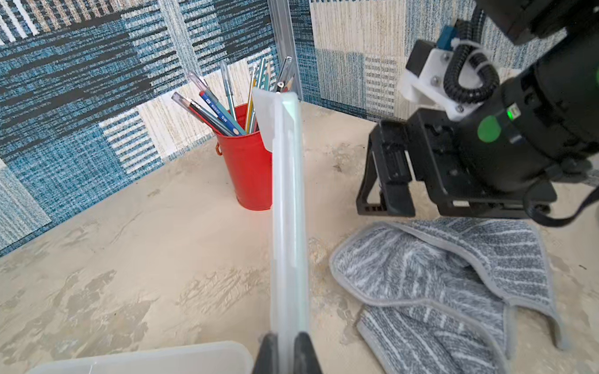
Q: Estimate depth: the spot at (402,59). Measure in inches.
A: 19.9 inches.
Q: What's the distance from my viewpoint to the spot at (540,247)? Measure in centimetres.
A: 28.3 centimetres.
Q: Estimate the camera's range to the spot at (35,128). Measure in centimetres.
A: 44.6 centimetres.
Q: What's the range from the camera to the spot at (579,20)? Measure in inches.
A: 6.0 inches.
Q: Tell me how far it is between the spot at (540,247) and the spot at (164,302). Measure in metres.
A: 0.382 metres.
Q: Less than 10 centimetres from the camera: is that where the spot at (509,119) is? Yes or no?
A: No.
